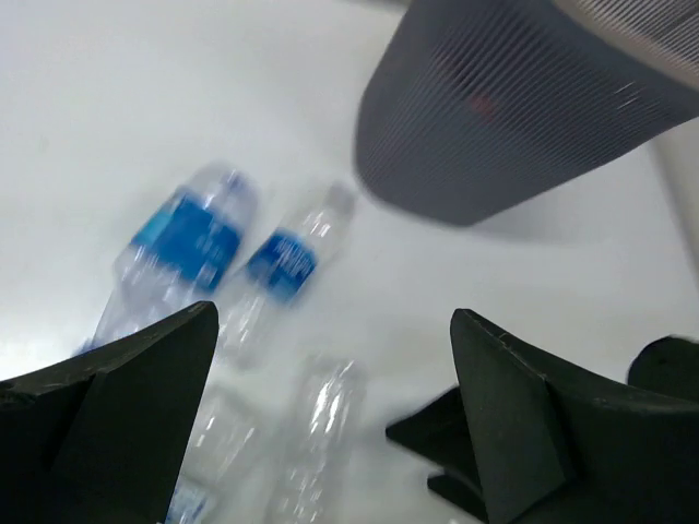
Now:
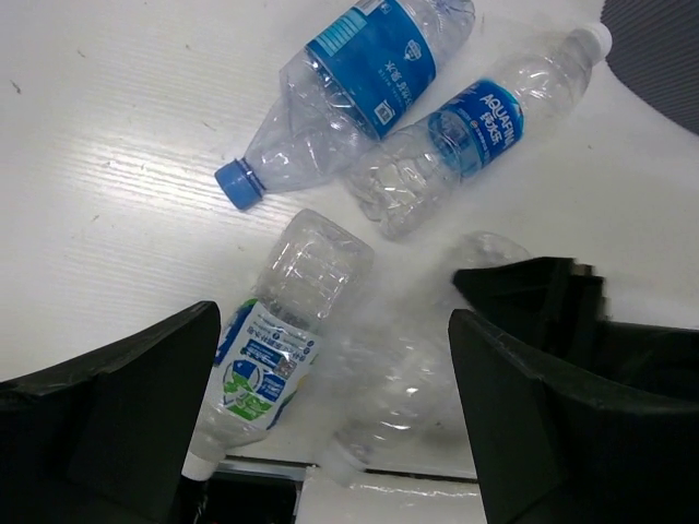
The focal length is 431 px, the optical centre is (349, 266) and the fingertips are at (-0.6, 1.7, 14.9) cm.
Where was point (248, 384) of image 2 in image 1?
out of view
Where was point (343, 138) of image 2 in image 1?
[179, 298]
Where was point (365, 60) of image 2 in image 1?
[180, 240]
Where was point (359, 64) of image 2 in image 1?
[177, 243]
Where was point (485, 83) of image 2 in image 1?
[280, 232]
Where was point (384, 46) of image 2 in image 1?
[193, 226]
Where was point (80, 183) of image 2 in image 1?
out of view
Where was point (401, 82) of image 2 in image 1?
[215, 246]
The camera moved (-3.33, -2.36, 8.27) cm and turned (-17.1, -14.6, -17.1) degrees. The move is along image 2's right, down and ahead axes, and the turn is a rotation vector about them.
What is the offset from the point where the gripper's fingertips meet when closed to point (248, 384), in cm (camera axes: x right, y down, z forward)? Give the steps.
In image 1: out of view, so can't triangulate
Depth ≈ 27.1 cm
Right of the camera = (x - centre x) · depth / focal length = (248 - 349) · 27.1 / 431 = -6.4 cm
Down from the camera = (y - centre y) · depth / focal length = (384 - 266) · 27.1 / 431 = 7.4 cm
From the fingertips = (right, down, depth) - fingertips = (-6.4, 7.4, 27.1) - (-0.6, 1.7, 14.9) = (-5.8, 5.7, 12.2) cm
Would closing now pinch that exact spot? no
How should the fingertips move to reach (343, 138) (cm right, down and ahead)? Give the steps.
In image 1: (179, 298)
Lens distortion: small
Corrected for the turn = (179, 298) rotated by (17.1, 14.6, 17.1) degrees = (309, 136)
Shift in x = 309 - 343 = -34 px
Pixels from centre = 309 - 349 = -40 px
Depth = (focal length · move right - pixels from centre · move ahead) / shift = (431 · (-3.33) - (-40) · 8.27) / (-34) = (-1435.23 - (-330.8)) / (-34) = -1104.43 / (-34) = 32.5 cm
Right of the camera = (x - centre x) · depth / focal length = (343 - 349) · 32.5 / 431 = -0.5 cm
Down from the camera = (y - centre y) · depth / focal length = (138 - 266) · 32.5 / 431 = -9.7 cm
From the fingertips = (right, down, depth) - fingertips = (-0.5, -9.7, 32.5) - (-0.6, 1.7, 14.9) = (0.1, -11.4, 17.6) cm
Would closing now pinch that exact spot? no
